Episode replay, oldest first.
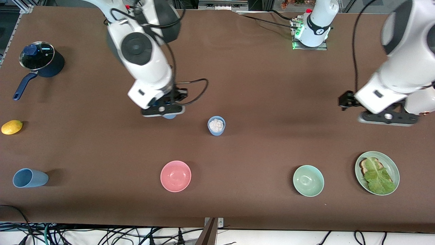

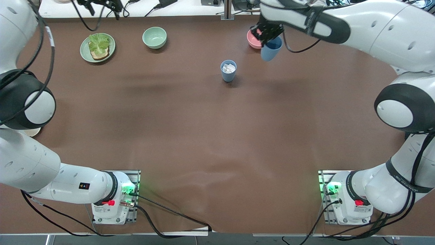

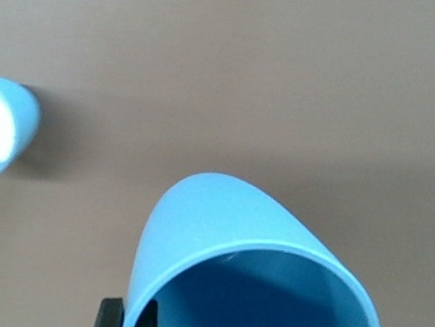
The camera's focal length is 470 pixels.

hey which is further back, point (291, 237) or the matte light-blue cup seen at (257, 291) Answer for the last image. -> matte light-blue cup seen at (257, 291)
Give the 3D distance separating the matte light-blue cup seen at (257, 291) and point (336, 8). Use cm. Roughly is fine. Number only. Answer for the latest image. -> 29
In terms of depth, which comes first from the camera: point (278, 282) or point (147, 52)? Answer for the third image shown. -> point (278, 282)
